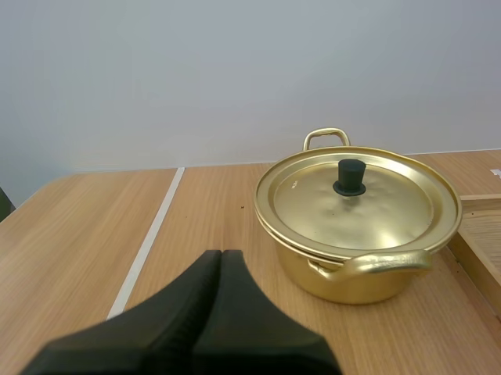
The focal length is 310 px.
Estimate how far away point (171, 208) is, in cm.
39.7
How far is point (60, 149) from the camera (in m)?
0.481
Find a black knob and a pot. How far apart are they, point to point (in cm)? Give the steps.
Black knob: at (348, 185), depth ≈ 25.6 cm
Pot: at (357, 218), depth ≈ 23.4 cm
Gap in the image plane ≈ 2.5 cm
Depth gap = 25.6 - 23.4 = 2.2 cm
Total distance = sqrt(gap in the image plane^2 + depth gap^2) = sqrt(2.5^2 + 2.2^2) = 3.3 cm
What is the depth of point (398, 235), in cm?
22.0
